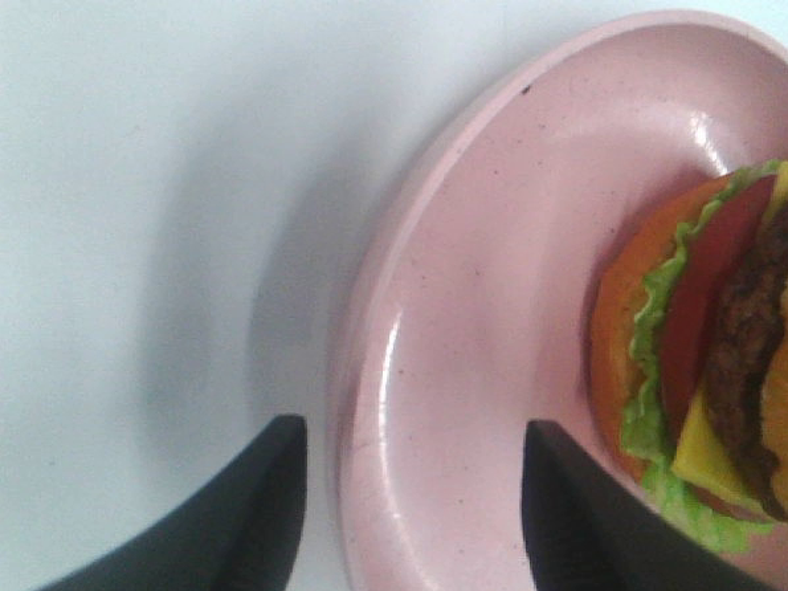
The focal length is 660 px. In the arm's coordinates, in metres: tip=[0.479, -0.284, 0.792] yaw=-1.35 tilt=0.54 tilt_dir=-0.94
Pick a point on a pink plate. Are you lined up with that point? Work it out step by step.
Pink plate: at (449, 396)
Going straight down, the gripper lands at: (357, 419)
Error right in the picture ~ 0.026 m
Error up in the picture ~ 0.000 m
Picture right, in the arm's axes = (cos(yaw), sin(yaw)) = (cos(-1.35), sin(-1.35)) = (0.219, -0.976)
Picture up, in the arm's axes = (-sin(yaw), cos(yaw)) = (0.976, 0.219)
Move = error right * picture right + error up * picture up = 0.026 * (0.219, -0.976) + 0.000 * (0.976, 0.219) = (0.006, -0.025) m
Target = tip + move = (0.479, -0.284) + (0.006, -0.025) = (0.485, -0.309) m
Distance to move = sqrt(0.006**2 + (-0.025)**2) = 0.026 m
Lined up (within 0.02 m)? 0.026 >= 0.02, so no
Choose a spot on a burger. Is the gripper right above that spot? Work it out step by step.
Burger: at (740, 359)
Going straight down, the gripper lands at: (357, 419)
Error right in the picture ~ 0.082 m
Error up in the picture ~ 0.011 m
Picture right, in the arm's axes = (cos(yaw), sin(yaw)) = (cos(-1.35), sin(-1.35)) = (0.219, -0.976)
Picture up, in the arm's axes = (-sin(yaw), cos(yaw)) = (0.976, 0.219)
Move = error right * picture right + error up * picture up = 0.082 * (0.219, -0.976) + 0.011 * (0.976, 0.219) = (0.029, -0.078) m
Target = tip + move = (0.479, -0.284) + (0.029, -0.078) = (0.508, -0.362) m
Distance to move = sqrt(0.029**2 + (-0.078)**2) = 0.083 m
Lined up (within 0.02 m)? 0.083 >= 0.02, so no
